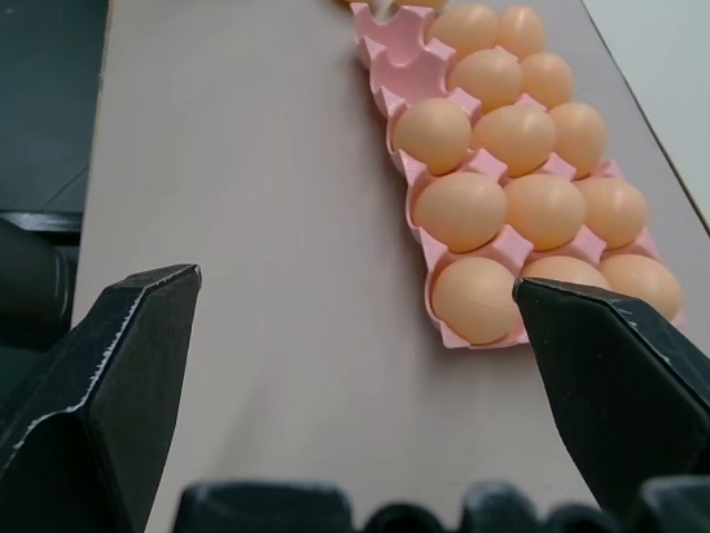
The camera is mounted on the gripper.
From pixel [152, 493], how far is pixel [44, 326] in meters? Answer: 0.387 metres.
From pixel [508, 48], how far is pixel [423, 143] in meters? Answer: 0.130 metres.
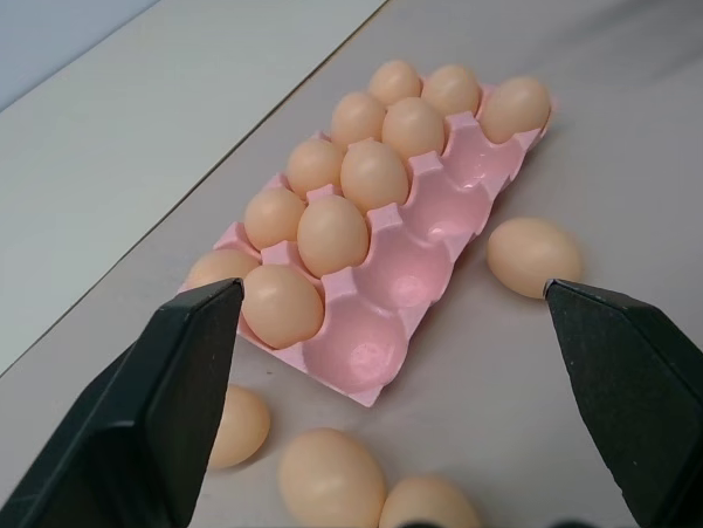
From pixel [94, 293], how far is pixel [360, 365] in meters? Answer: 0.201 metres.
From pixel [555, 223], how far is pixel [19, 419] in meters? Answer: 0.328 metres.
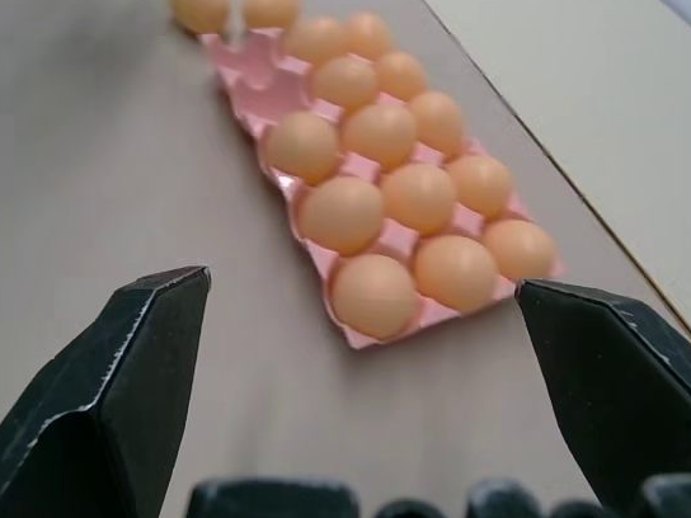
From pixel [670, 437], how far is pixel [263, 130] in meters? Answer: 0.242 metres.
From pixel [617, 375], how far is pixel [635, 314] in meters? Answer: 0.009 metres.
